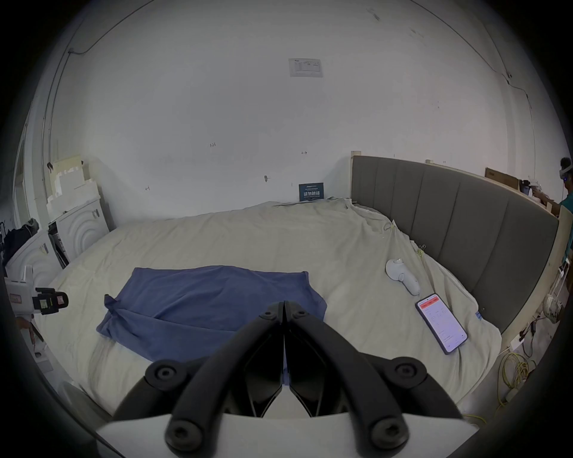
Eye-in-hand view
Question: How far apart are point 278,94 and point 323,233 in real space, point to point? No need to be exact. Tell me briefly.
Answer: roughly 95cm

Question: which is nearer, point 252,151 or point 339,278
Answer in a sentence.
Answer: Point 339,278 is the nearer one.

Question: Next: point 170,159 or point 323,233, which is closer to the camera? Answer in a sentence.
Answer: Point 323,233 sits closer.

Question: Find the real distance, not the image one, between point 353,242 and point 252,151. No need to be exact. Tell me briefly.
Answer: Estimated: 86cm.

